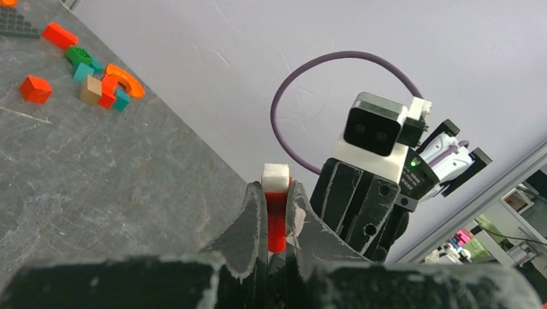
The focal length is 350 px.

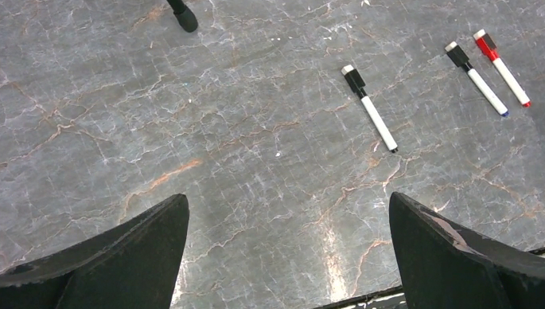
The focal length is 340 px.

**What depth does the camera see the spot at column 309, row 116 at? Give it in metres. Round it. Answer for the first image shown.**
approx. 0.80 m

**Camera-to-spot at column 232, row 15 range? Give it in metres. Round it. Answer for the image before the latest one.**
approx. 0.78 m

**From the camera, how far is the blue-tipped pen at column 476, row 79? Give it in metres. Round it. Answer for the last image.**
approx. 0.41 m

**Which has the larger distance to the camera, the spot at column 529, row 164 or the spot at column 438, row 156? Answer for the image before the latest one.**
the spot at column 529, row 164

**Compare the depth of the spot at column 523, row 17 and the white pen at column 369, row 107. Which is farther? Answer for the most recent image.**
the spot at column 523, row 17

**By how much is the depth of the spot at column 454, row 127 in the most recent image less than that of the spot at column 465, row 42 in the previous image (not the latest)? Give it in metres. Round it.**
0.31 m

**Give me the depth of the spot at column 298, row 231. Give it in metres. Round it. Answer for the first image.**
approx. 0.09 m

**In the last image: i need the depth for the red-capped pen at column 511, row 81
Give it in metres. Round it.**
approx. 0.41 m

